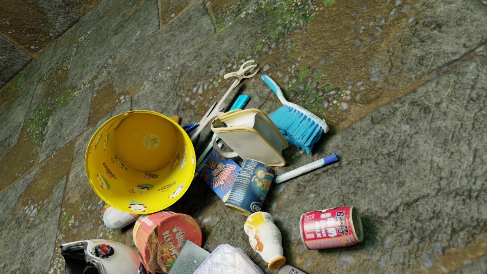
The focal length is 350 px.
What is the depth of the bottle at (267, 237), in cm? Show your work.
Edge pixels: (252, 213), (280, 267)
Actual size ~ 11.6 cm
Apparent size = sqrt((280 - 252)**2 + (267 - 213)**2) = 61 px
Distance from the camera = focal length * actual size / apparent size = 350 * 11.6 / 61 = 66.6 cm
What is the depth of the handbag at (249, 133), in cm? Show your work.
Edge pixels: (210, 127), (287, 142)
Actual size ~ 17.6 cm
Apparent size = sqrt((287 - 210)**2 + (142 - 127)**2) = 78 px
Distance from the camera = focal length * actual size / apparent size = 350 * 17.6 / 78 = 79.0 cm
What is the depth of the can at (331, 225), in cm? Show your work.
Edge pixels: (300, 233), (362, 223)
Actual size ~ 10.9 cm
Apparent size = sqrt((362 - 300)**2 + (233 - 223)**2) = 63 px
Distance from the camera = focal length * actual size / apparent size = 350 * 10.9 / 63 = 60.6 cm
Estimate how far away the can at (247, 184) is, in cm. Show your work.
Edge pixels: (262, 162), (239, 213)
Actual size ~ 12.0 cm
Apparent size = sqrt((262 - 239)**2 + (213 - 162)**2) = 56 px
Distance from the camera = focal length * actual size / apparent size = 350 * 12.0 / 56 = 75.0 cm
